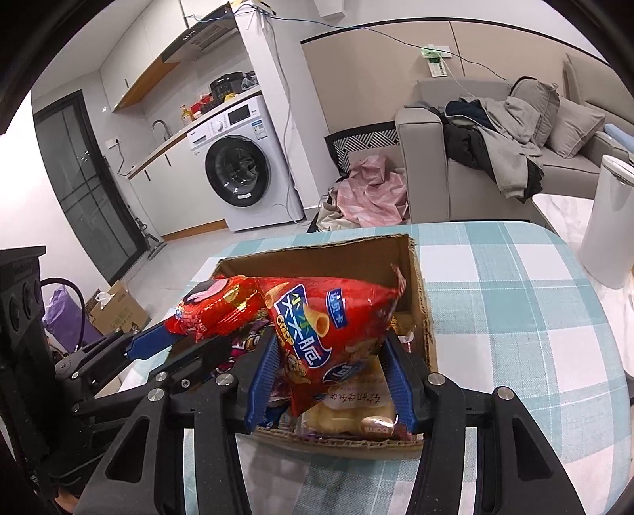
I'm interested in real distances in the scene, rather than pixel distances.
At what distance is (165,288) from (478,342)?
214.6 cm

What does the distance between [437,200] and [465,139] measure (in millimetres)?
410

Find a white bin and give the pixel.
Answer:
(610, 222)

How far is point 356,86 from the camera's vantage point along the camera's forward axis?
5.386 ft

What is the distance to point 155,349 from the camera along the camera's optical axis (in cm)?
12.0

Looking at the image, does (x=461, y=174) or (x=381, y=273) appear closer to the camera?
(x=381, y=273)

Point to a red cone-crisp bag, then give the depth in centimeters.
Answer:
(325, 329), 10.3 centimeters

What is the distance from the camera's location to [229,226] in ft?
7.100

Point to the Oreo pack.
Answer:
(218, 309)

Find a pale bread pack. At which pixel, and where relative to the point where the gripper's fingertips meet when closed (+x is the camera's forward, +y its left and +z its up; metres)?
(349,412), offset (-0.004, -0.011, -0.044)

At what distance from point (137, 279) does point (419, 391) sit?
2973 mm

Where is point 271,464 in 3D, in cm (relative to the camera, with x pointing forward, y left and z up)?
(19.9, 6.2, -20.6)

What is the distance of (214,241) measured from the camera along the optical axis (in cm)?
208.4

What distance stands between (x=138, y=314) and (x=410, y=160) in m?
1.993

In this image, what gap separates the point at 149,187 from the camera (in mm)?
2019

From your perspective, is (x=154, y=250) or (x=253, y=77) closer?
(x=253, y=77)

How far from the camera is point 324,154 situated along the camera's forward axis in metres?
1.887

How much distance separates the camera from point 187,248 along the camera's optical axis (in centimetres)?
217.5

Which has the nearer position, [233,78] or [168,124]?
[233,78]

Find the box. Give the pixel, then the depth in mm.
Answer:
[420,285], 172 mm

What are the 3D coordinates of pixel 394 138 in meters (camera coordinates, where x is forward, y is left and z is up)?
(1.732, -0.540, 1.125)

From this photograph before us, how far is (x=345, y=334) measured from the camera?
0.335 ft
